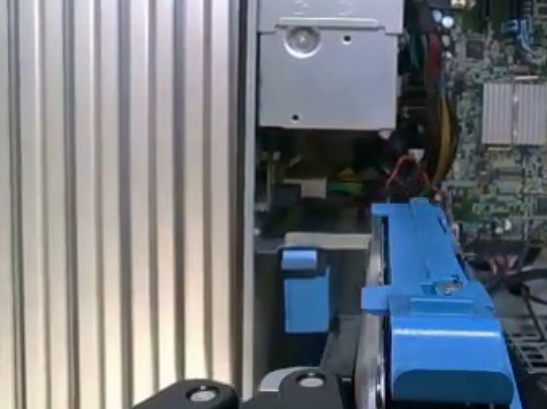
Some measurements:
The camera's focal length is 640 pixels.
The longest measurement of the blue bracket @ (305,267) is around 1.6 inches.
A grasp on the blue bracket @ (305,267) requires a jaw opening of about 0.9 inches.
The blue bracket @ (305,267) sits 12.0 inches from the camera.
